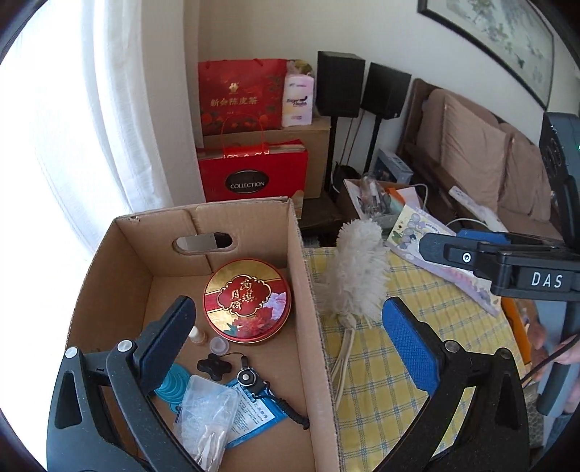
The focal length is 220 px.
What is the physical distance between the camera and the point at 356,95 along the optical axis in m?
0.620

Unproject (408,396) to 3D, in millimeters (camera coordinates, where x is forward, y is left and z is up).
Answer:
(217, -169, -227)

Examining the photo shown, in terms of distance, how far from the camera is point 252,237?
0.303 meters

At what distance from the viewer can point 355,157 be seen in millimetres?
1057

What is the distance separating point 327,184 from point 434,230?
62.7 cm

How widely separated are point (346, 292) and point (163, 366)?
0.240 metres

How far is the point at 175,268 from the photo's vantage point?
0.330 meters

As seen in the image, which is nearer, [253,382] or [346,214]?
[253,382]

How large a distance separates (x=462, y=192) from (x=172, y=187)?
86.1cm

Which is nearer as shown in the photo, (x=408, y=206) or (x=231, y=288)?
(x=231, y=288)

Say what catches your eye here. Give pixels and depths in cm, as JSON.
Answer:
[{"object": "cardboard box", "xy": [119, 276], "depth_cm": 24.3}]

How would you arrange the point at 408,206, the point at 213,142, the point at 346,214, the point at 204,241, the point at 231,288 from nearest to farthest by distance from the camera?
the point at 231,288 → the point at 204,241 → the point at 408,206 → the point at 213,142 → the point at 346,214

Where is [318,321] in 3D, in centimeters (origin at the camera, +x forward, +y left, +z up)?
(16.0, -2.3, -6.7)

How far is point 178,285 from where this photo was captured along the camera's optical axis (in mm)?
333

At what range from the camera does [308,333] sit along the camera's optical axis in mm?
198

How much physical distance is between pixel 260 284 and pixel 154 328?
0.204m

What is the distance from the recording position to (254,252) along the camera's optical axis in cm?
32.5

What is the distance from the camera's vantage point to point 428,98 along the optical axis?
0.785m
